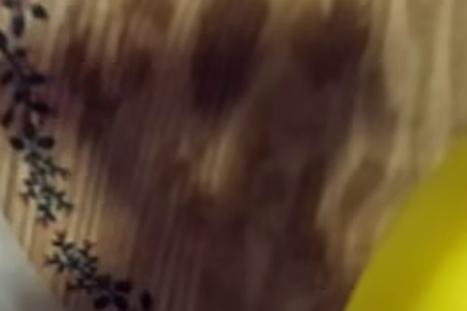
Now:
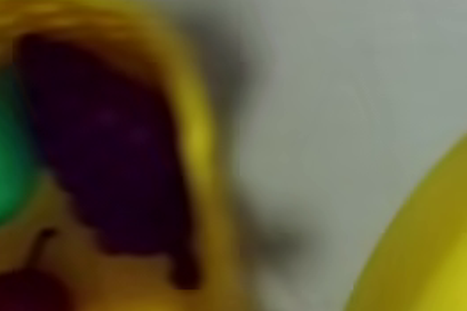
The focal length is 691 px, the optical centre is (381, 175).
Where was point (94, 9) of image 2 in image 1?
out of view
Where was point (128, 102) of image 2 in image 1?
out of view
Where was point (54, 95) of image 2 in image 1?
out of view
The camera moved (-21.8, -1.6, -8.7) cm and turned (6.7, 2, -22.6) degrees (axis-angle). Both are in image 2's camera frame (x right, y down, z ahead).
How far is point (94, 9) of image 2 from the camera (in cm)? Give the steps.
Same point in image 1: out of view, so can't triangulate
Depth ~ 23.9 cm
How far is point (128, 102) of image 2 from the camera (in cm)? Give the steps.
Same point in image 1: out of view, so can't triangulate
Depth ~ 29.1 cm
